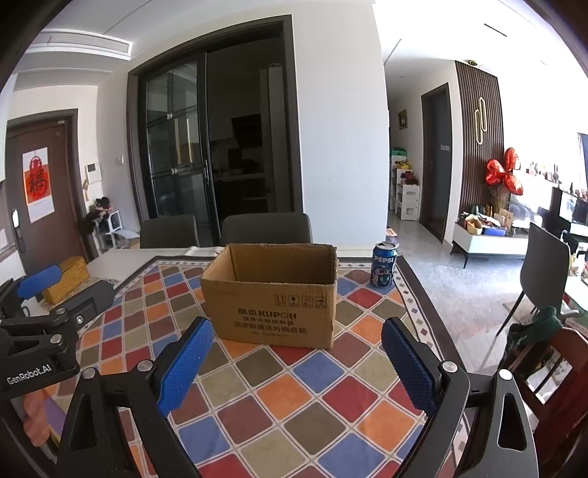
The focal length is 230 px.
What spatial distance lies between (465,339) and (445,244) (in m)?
1.640

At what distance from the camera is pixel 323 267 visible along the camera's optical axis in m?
0.472

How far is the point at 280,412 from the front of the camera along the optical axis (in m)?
0.278

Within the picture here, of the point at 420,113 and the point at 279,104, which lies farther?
the point at 420,113

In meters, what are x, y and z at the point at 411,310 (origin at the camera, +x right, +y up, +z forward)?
(0.264, -0.131, 0.464)

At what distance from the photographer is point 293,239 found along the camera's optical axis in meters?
0.865

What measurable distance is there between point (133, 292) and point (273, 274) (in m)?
0.490

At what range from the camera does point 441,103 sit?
206.3 centimetres

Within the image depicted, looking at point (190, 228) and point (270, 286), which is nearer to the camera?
point (270, 286)

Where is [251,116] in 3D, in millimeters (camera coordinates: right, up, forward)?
(-383, 1136, 1606)

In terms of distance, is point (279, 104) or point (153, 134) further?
point (153, 134)

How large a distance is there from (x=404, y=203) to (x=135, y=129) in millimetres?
3685

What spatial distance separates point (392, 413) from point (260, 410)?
0.200 meters

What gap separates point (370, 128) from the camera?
1.254 m

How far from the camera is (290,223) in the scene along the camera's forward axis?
0.867 m

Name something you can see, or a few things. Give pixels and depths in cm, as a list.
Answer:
- open cardboard box [272,294]: 34.5 cm
- Pepsi can [383,266]: 52.9 cm

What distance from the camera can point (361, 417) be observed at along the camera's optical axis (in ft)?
0.843

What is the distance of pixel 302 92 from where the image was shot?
3.918ft
